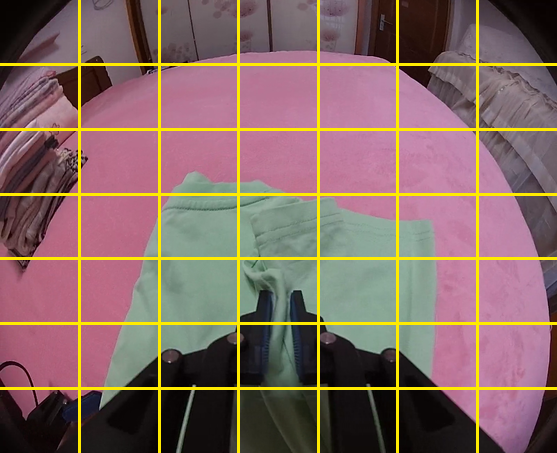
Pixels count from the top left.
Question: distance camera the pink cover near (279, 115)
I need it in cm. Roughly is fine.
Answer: Roughly 29 centimetres.

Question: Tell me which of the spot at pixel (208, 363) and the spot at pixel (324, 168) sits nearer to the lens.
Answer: The nearer one is the spot at pixel (208, 363).

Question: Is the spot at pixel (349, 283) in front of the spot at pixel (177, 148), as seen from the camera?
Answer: yes

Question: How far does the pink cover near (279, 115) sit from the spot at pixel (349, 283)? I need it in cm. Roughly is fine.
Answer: It comes to 27 centimetres.

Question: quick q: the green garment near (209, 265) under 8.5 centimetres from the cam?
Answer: no

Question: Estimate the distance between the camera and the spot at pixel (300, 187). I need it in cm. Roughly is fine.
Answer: I'd say 20 centimetres.

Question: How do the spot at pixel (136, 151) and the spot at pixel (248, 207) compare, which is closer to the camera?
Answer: Going with the spot at pixel (248, 207).

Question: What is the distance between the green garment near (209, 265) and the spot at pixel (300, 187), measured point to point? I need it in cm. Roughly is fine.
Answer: Straight line: 11 centimetres.

